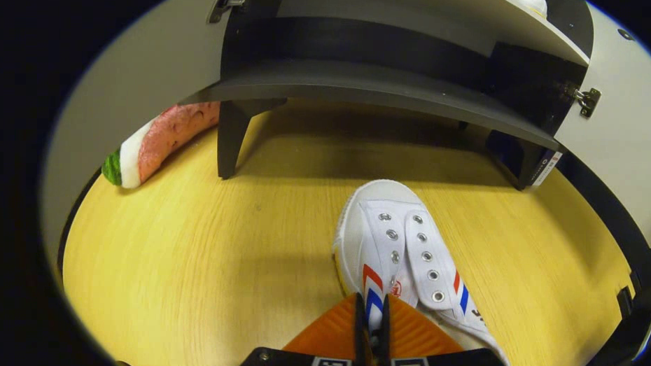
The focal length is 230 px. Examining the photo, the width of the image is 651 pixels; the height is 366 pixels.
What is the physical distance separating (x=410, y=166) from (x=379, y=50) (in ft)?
0.979

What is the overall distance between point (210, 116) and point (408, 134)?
0.356 m

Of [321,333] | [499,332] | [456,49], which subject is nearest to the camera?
[321,333]

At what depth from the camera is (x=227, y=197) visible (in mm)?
232

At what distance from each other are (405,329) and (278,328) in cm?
9.5

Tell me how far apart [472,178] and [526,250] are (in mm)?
156

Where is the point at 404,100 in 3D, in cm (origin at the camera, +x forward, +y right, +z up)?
(18.1, 6.7, 8.7)

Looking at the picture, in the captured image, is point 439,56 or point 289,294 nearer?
point 289,294

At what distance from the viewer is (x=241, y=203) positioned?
22.7 cm

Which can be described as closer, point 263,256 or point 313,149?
point 263,256

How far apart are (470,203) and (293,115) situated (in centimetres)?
35.2

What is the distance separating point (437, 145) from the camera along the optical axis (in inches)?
14.44

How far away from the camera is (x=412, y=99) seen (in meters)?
0.180

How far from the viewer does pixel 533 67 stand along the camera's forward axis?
0.736ft

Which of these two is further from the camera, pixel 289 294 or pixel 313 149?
pixel 313 149

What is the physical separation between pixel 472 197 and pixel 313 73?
10.65 inches

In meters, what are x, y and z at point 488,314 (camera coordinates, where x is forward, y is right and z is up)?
(0.126, 0.140, -0.133)

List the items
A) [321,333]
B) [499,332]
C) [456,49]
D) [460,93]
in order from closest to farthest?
[321,333], [499,332], [460,93], [456,49]

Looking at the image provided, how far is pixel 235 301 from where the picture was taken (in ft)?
0.468

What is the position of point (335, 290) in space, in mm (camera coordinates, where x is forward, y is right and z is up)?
(157, 5, -94)

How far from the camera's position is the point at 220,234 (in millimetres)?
194

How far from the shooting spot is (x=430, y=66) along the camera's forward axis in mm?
391

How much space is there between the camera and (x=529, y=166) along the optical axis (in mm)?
255
